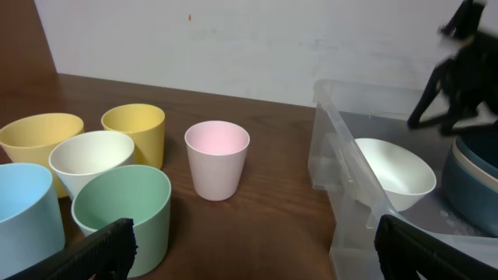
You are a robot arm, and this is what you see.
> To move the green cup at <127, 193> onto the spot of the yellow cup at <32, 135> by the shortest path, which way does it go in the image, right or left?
left
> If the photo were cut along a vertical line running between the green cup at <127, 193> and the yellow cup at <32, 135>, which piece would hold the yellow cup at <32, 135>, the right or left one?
left
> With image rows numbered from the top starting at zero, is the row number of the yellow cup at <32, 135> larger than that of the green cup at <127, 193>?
no
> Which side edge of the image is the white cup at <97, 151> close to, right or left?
left
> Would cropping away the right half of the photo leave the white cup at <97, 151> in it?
yes
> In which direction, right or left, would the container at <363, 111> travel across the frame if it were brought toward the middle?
left
